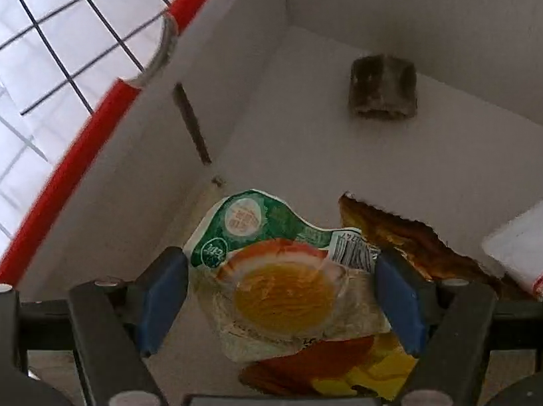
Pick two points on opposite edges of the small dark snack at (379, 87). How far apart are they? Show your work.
Real size ≈ 3.5 cm
Endpoints: (349, 87), (416, 87)
Size in pixels = 416 - 349 = 67 px
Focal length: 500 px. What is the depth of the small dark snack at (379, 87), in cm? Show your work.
Depth = focal length × real size / size in pixels = 500 × 3.5 / 67 = 26.1 cm
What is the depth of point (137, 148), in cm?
17.1
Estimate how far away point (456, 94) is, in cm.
26.2
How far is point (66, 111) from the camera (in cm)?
27.1
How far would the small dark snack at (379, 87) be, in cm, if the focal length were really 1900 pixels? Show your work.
Depth = focal length × real size / size in pixels = 1900 × 3.5 / 67 = 99.3 cm
